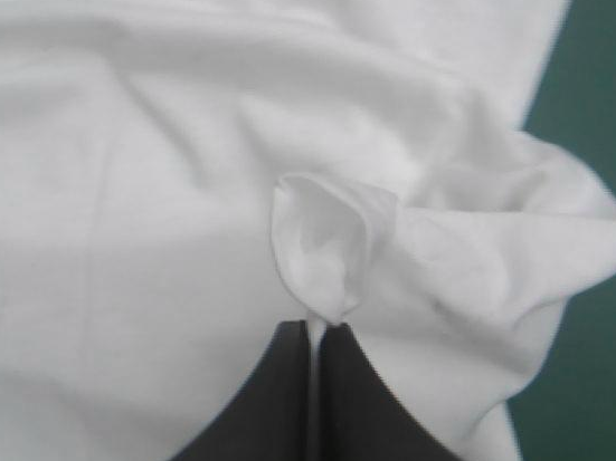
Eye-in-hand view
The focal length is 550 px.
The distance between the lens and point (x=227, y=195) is 19.8 cm.
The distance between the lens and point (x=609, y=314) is 19.8 cm.
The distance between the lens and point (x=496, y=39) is 20.1 cm.
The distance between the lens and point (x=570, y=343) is 20.0 cm.
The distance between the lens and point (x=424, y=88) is 19.1 cm.
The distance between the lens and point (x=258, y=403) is 8.5 cm.
